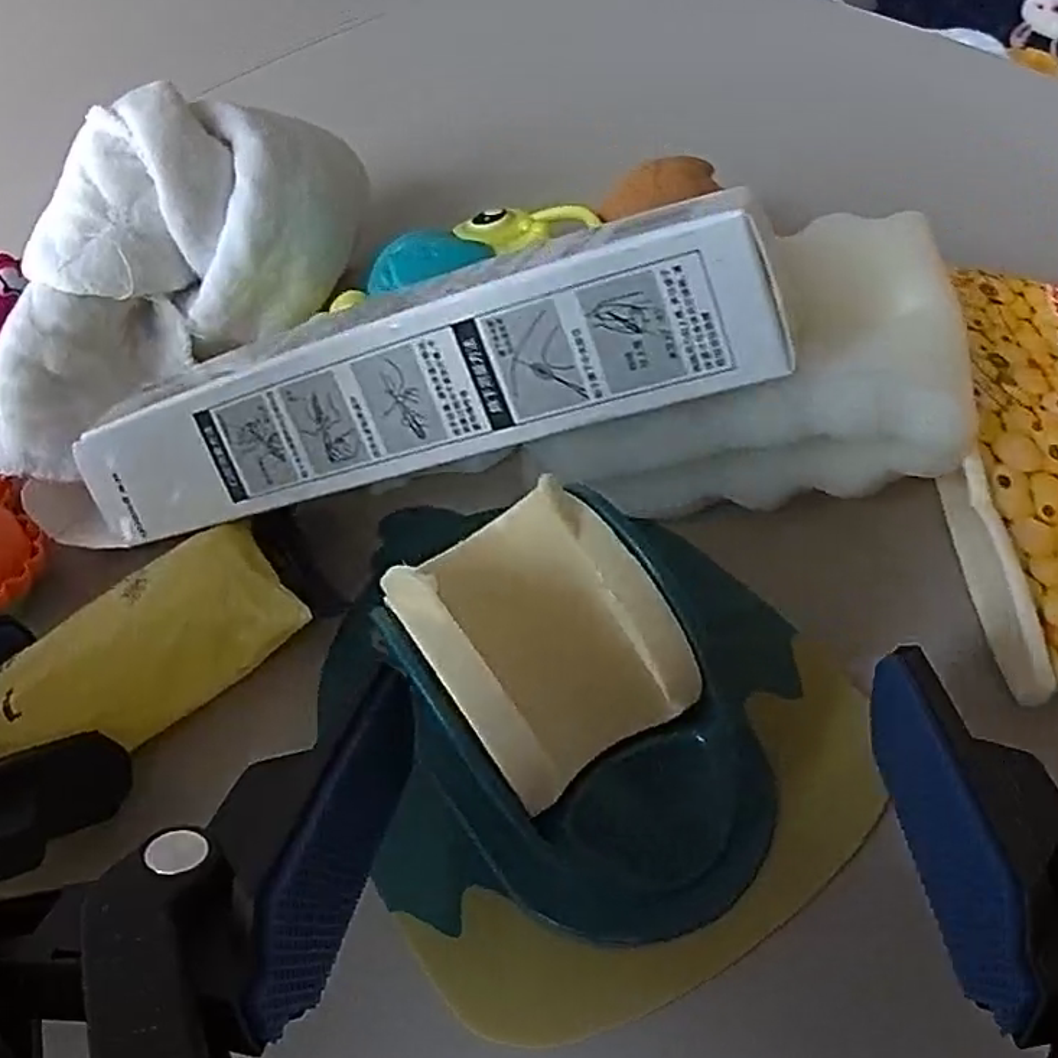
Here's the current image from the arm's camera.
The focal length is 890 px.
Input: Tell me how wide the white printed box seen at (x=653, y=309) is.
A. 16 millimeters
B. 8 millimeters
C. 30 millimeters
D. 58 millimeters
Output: C. 30 millimeters
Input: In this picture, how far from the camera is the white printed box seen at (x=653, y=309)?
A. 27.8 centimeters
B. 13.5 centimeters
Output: B. 13.5 centimeters
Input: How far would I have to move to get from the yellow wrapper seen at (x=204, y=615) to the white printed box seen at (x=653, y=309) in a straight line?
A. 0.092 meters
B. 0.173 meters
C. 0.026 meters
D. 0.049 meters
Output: A. 0.092 meters
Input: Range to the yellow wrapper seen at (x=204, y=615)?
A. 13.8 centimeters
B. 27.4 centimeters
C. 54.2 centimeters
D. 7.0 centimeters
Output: A. 13.8 centimeters
